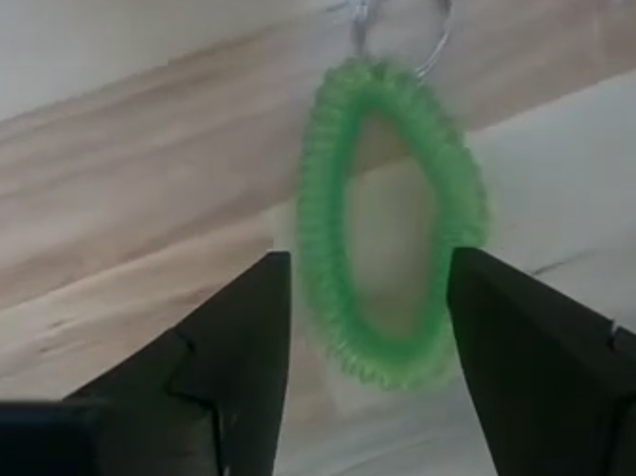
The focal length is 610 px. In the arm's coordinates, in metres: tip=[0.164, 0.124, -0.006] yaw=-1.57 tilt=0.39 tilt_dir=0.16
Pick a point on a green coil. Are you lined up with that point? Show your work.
Green coil: pixel (367, 87)
Spot straight below the gripper: (378, 270)
Offset right in the image ≈ -0.002 m
Offset up in the image ≈ 0.035 m
Image right, in the arm's axes = (cos(yaw), sin(yaw)) = (cos(-1.57), sin(-1.57)) = (0.001, -1.000)
Image up, in the arm's axes = (-sin(yaw), cos(yaw)) = (1.000, 0.001)
Move = offset right × image right + offset up × image up = -0.002 × (0.001, -1.000) + 0.035 × (1.000, 0.001) = (0.035, 0.002) m
Target = tip + move = (0.164, 0.124) + (0.035, 0.002) = (0.199, 0.126) m
Distance to move = √(0.035² + 0.002²) = 0.035 m
Lined up (within 0.02 m)? 0.035 ≥ 0.02, so no
